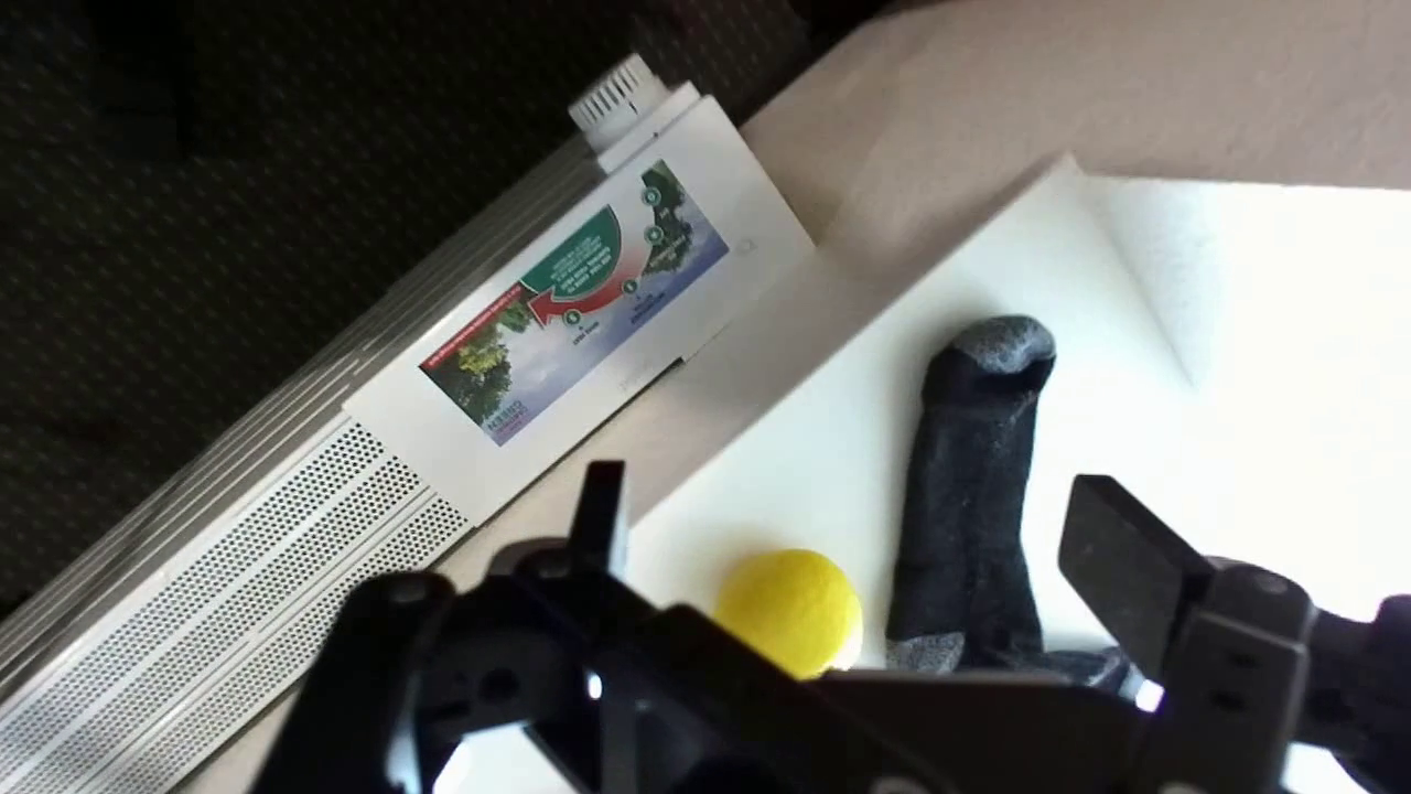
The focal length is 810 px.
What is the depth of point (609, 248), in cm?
52.3
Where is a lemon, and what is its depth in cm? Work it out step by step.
Pixel: (792, 610)
Edge pixels: (734, 566), (858, 649)
Apparent size = sqrt((858 - 734)^2 + (649 - 566)^2) = 149 px
True size: about 7.1 cm
Distance from the camera = focal length * true size / apparent size = 810 * 7.1 / 149 = 38.6 cm
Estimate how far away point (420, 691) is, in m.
0.091
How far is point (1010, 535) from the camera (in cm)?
43.4
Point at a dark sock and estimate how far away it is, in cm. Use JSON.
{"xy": [970, 484], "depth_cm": 42.0}
